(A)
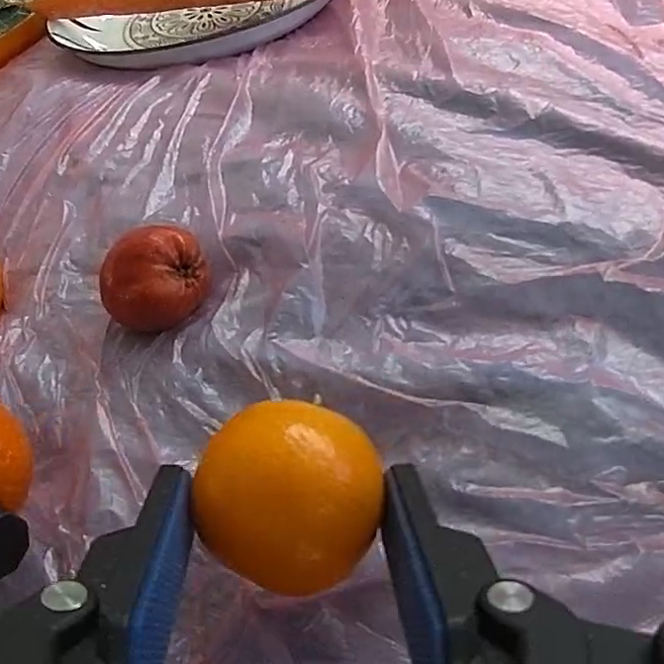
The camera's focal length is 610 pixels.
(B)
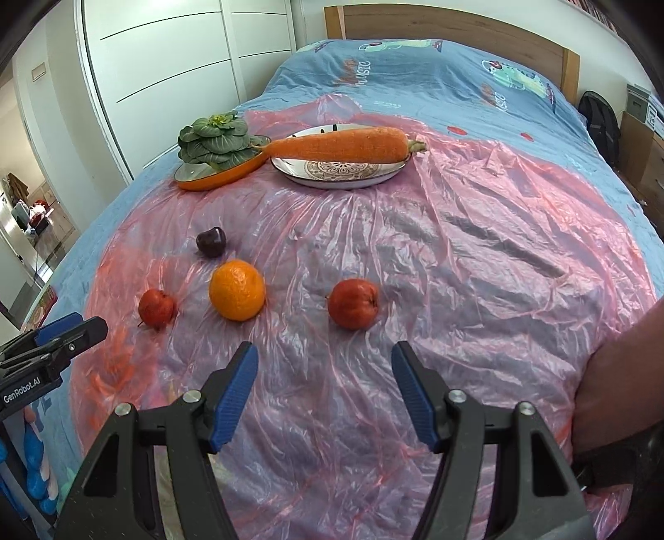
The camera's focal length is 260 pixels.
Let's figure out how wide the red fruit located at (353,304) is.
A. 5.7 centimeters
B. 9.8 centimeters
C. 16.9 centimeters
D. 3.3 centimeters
D.
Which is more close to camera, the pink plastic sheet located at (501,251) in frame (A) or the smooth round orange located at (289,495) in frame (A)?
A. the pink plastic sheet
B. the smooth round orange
B.
